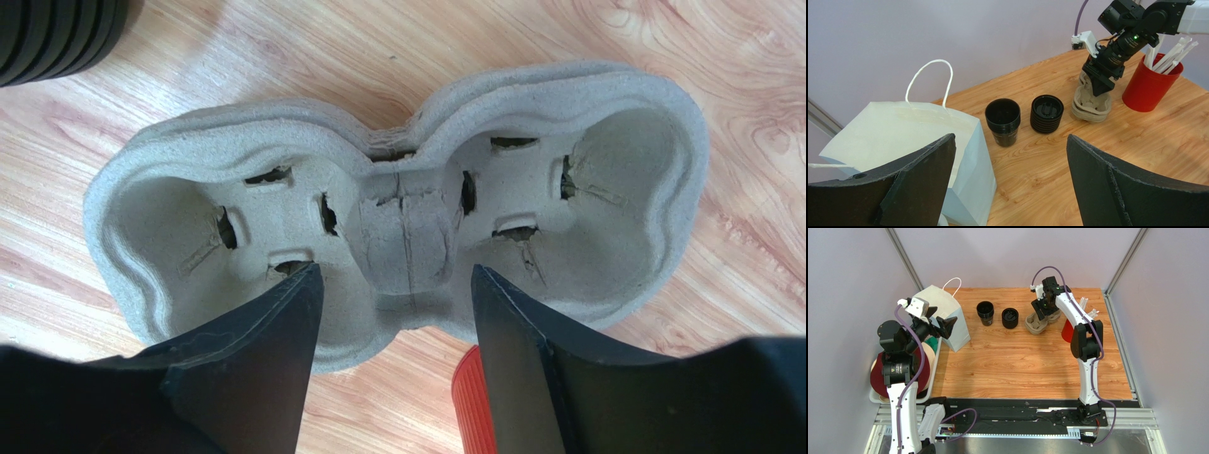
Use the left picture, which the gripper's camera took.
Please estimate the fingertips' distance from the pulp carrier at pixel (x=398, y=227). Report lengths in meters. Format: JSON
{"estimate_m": 0.025}
